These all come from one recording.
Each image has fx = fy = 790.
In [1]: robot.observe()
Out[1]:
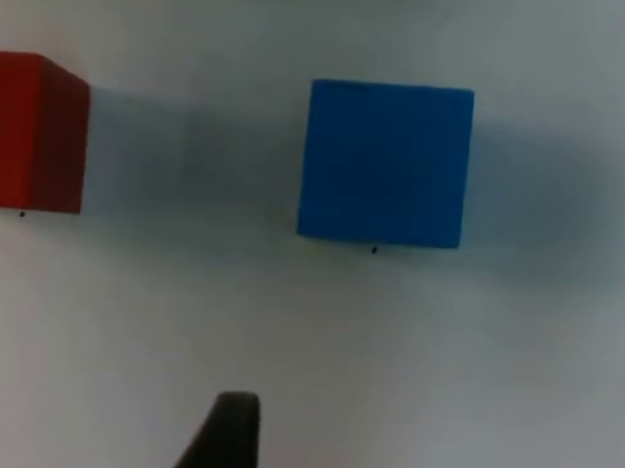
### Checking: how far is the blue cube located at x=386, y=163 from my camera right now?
about 242 mm

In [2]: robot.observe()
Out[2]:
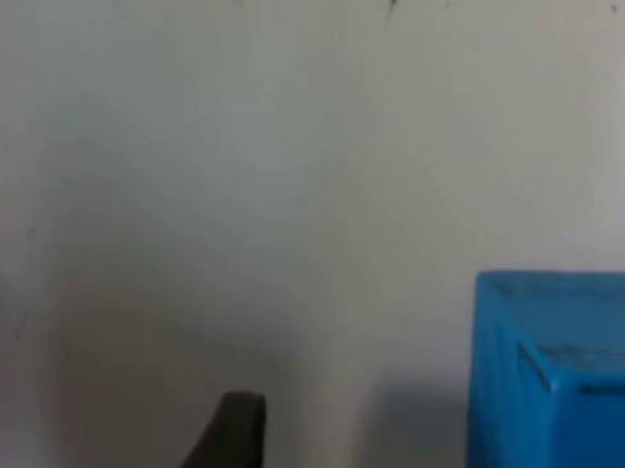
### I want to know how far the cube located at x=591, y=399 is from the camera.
about 86 mm

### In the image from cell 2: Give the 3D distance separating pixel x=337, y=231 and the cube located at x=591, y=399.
about 58 mm

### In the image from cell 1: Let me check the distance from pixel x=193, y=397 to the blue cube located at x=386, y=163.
about 118 mm

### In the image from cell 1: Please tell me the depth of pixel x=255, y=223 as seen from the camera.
about 294 mm

